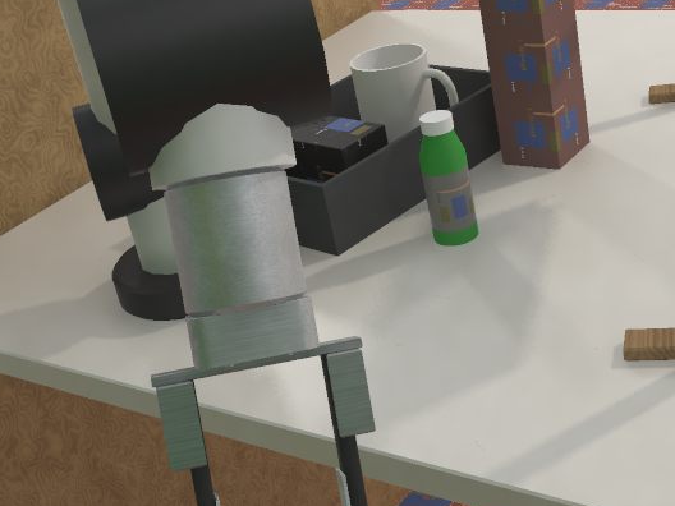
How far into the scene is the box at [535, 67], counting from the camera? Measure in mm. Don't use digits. One thousand one hundred eighty-eight millimetres
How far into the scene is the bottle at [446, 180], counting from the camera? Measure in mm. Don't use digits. One thousand ninety-five millimetres
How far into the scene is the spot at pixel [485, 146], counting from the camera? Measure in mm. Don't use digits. One thousand two hundred eighty-six millimetres
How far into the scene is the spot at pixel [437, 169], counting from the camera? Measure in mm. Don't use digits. One thousand ninety-one millimetres
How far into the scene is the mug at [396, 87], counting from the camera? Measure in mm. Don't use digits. One thousand two hundred eighty-eight millimetres
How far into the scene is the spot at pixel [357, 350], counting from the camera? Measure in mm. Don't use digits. Six hundred seventy-five millimetres
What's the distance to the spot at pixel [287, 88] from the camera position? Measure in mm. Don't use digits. Six hundred forty-three millimetres
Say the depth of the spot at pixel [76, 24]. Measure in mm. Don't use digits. Nine hundred eighty-one millimetres
